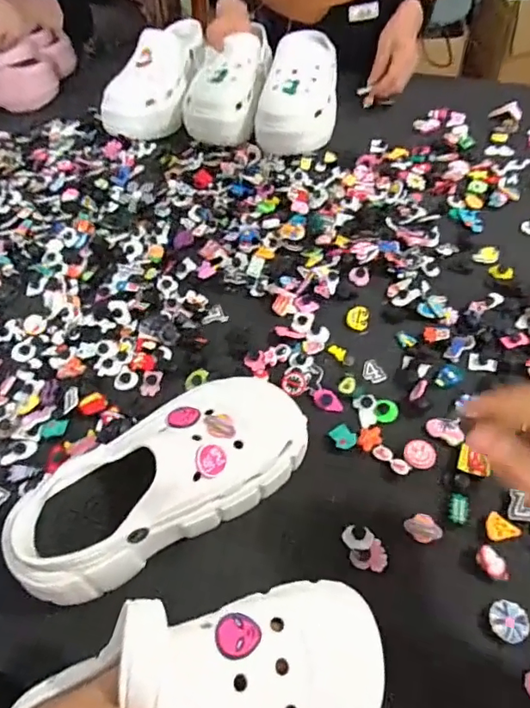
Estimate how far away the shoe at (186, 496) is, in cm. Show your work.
Opposite edges: (11, 573), (297, 403)
True span parallel to the image plane ~ 26.3 cm
Span in the image = sqrt((297 - 11)**2 + (573 - 403)**2) = 333 px
Focal length ~ 500 px
Distance from the camera = focal length * true span / span in the image = 500 * 26.3 / 333 = 39.5 cm
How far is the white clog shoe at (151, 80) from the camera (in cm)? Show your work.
Opposite edges: (179, 20), (144, 141)
True span parallel to the image plane ~ 19.8 cm
Span in the image = sqrt((179 - 144)**2 + (141 - 20)**2) = 126 px
Distance from the camera = focal length * true span / span in the image = 500 * 19.8 / 126 = 78.6 cm
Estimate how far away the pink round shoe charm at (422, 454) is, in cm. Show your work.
Opposite edges: (403, 454), (436, 454)
True span parallel to the image plane ~ 3.0 cm
Span in the image = 436 - 403 = 33 px
Distance from the camera = focal length * true span / span in the image = 500 * 3.0 / 33 = 45.5 cm
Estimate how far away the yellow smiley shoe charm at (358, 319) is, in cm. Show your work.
Opposite edges: (358, 305), (358, 332)
True span parallel to the image plane ~ 2.9 cm
Span in the image = 332 - 305 = 27 px
Distance from the camera = focal length * true span / span in the image = 500 * 2.9 / 27 = 53.7 cm
